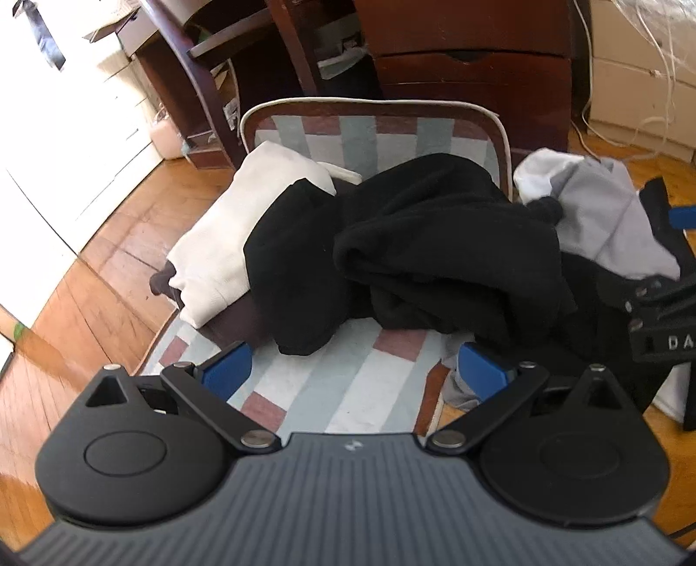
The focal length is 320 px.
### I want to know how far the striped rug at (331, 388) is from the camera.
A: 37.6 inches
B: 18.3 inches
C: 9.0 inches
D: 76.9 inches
B

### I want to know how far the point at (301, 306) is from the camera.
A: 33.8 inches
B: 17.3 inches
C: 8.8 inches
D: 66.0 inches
B

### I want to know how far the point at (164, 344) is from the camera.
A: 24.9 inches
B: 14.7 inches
A

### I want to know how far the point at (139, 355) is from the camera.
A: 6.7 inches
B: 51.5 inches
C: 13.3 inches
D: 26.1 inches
D

